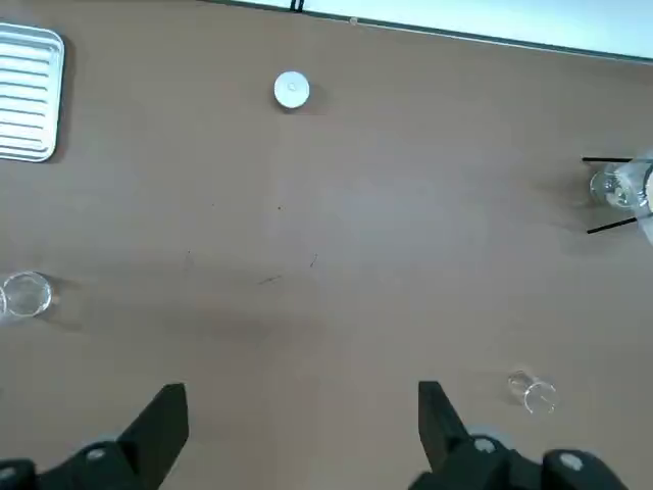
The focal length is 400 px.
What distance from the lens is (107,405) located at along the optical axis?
2.032 feet

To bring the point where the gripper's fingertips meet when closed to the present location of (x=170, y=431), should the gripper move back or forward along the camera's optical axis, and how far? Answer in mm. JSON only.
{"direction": "back", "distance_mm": 31}

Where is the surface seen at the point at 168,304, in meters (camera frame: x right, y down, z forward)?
(-0.249, 0.091, 0.618)

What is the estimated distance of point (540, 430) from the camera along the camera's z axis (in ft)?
2.10

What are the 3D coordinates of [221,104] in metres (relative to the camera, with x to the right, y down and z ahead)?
(-0.164, -0.221, 0.611)

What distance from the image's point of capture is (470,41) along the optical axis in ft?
2.04

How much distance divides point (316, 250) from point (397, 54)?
33.3 cm

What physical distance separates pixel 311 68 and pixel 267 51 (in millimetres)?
73

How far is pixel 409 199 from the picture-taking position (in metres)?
0.62

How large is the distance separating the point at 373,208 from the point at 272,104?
0.742 ft

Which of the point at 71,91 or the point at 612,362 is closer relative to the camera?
the point at 71,91

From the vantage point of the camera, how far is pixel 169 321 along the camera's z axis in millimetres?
619

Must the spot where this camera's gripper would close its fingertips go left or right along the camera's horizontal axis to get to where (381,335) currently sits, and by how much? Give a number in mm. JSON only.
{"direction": "right", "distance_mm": 93}

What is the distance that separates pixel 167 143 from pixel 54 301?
30.4 centimetres

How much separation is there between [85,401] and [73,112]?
1.482 feet

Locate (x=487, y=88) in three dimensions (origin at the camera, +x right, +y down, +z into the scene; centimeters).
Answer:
(25.3, -25.2, 62.4)

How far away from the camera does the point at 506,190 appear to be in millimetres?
629

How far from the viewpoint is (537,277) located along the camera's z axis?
0.63 metres

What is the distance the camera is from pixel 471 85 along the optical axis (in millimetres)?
623

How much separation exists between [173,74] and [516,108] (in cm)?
54.2

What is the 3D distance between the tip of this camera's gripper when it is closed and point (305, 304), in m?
0.47

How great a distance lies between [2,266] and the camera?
1.995 feet

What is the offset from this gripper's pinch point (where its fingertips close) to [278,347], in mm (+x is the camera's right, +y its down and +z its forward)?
(-70, 105, 470)
